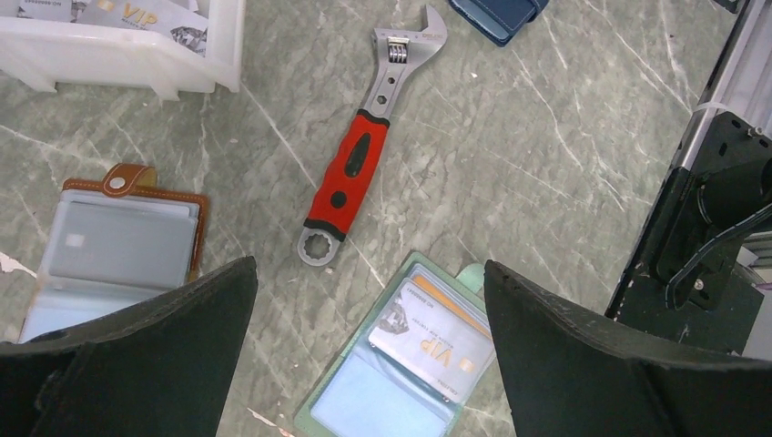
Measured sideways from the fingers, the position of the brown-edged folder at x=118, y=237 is 0.19 meters to the left.
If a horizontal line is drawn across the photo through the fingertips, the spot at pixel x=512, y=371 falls below it.
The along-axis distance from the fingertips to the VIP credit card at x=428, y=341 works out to 0.04 meters.
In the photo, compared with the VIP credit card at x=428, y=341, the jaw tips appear higher.
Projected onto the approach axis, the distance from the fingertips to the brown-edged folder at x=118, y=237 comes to 0.09 meters.
